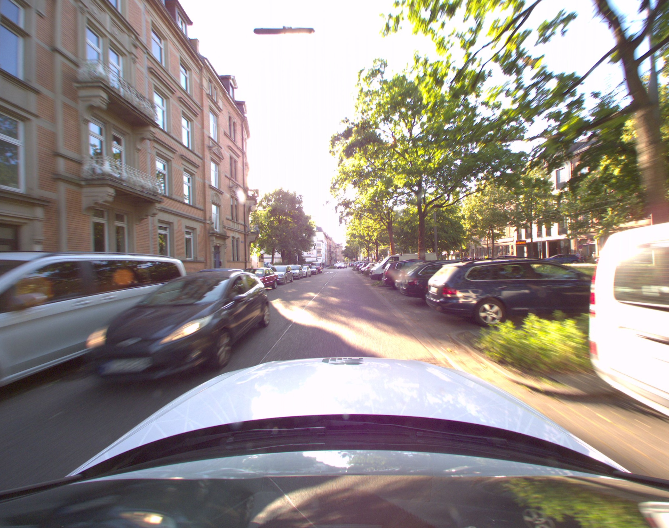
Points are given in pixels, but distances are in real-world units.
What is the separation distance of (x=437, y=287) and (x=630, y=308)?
392 centimetres

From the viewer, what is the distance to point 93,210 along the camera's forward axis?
9.81 m

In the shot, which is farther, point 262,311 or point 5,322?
point 262,311

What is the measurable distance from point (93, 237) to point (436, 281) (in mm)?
12697

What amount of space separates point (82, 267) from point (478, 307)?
748cm

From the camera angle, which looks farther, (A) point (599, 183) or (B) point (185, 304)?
(A) point (599, 183)

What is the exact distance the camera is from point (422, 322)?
627 cm

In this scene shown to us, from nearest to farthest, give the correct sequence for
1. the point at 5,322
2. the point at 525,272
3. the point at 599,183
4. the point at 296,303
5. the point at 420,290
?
the point at 5,322
the point at 525,272
the point at 420,290
the point at 296,303
the point at 599,183

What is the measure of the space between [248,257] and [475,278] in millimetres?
24870

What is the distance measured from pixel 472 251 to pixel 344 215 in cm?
5091

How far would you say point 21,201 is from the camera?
24.9ft

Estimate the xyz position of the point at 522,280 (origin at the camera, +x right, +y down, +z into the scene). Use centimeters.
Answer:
(403, 39, 551)

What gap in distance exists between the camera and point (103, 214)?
12842mm

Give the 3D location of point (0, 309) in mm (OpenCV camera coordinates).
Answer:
(-4135, 563, 3058)

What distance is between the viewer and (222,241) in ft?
65.3

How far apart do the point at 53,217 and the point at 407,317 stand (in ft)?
40.1

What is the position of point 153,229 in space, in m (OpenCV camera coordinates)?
(-9.75, -1.69, 13.15)

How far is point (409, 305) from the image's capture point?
341 inches

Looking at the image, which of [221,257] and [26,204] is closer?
[26,204]

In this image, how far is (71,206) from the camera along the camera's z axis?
910 centimetres

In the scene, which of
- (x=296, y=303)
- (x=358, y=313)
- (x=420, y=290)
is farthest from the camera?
(x=296, y=303)

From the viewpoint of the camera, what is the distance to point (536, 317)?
3973 millimetres

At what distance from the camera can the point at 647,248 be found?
223 centimetres
